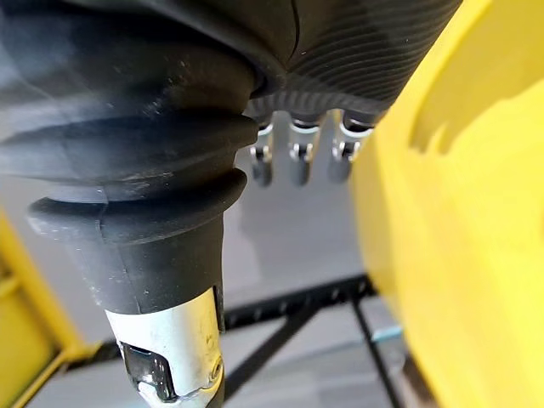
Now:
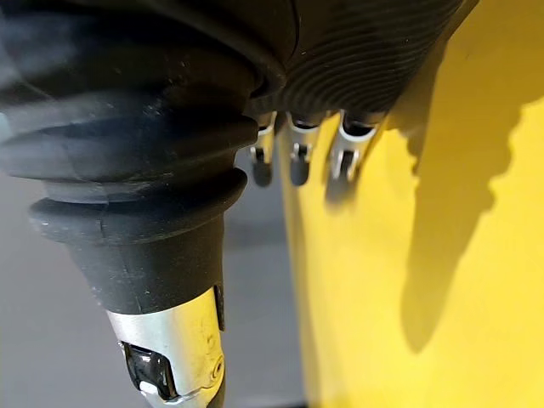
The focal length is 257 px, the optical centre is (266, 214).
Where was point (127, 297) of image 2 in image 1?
on the gripper
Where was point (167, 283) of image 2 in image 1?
on the gripper
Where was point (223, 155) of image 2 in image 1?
on the gripper
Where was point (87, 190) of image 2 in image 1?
on the gripper
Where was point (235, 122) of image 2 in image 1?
on the gripper
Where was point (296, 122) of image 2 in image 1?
on the gripper
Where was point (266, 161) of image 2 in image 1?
on the gripper
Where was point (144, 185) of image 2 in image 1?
on the gripper
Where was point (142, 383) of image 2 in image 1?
on the gripper
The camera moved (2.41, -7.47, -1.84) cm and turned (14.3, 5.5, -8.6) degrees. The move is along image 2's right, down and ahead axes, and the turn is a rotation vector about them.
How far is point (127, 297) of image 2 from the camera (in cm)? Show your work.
Match in image 1: it moves with the camera, so can't triangulate
Depth ≈ 6.8 cm
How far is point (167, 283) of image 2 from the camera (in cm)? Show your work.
Match in image 1: it moves with the camera, so can't triangulate
Depth ≈ 6.8 cm
